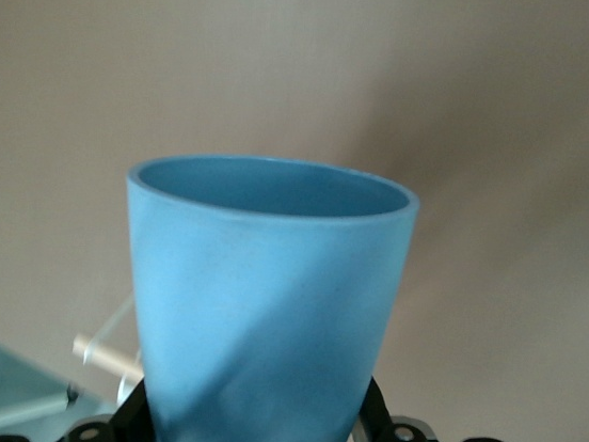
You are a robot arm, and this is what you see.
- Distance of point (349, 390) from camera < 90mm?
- no
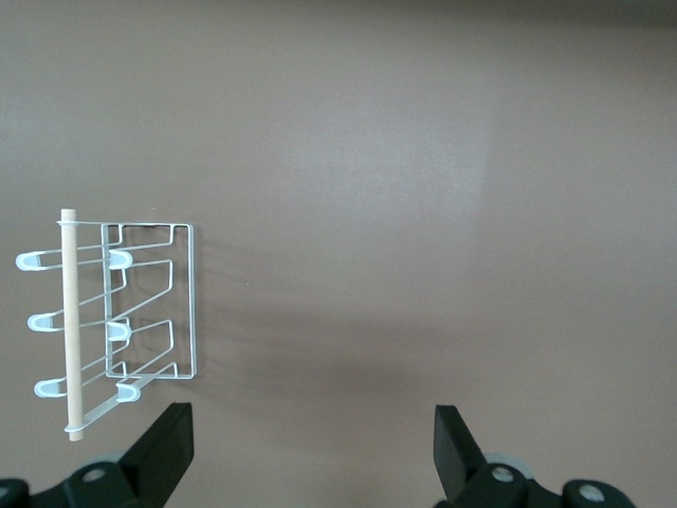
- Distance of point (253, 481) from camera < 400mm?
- no
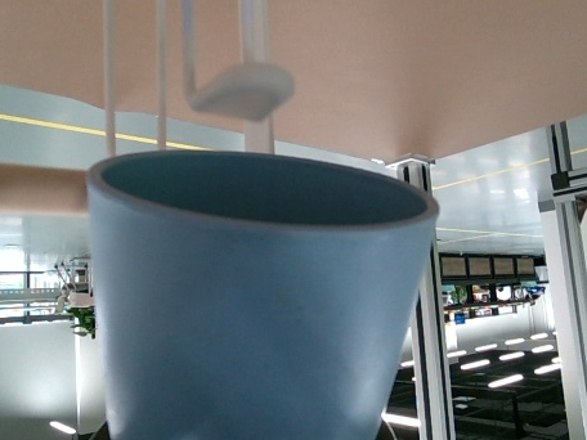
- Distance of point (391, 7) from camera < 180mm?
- no
